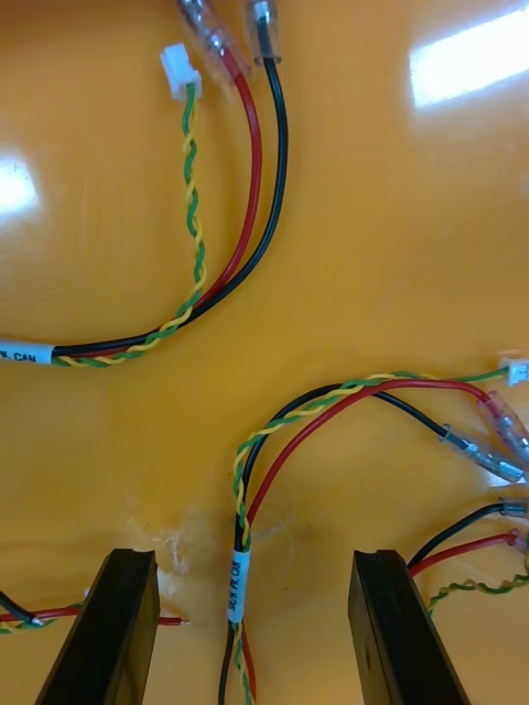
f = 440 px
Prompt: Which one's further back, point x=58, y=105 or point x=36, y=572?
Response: Point x=36, y=572.

